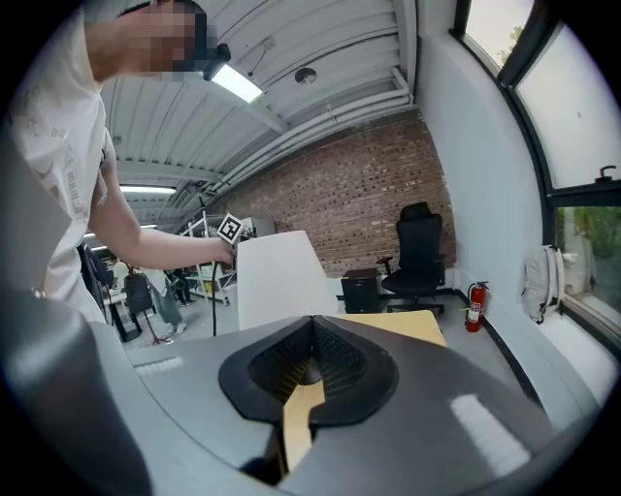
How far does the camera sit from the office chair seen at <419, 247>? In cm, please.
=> 132.6 cm
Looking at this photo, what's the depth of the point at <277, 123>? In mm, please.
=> 1680 mm
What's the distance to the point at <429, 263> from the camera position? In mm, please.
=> 1248 mm
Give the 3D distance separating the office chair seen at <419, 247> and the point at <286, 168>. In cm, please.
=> 224.6 cm
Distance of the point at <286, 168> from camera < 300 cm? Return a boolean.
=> True
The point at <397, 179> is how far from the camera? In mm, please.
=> 1623 mm
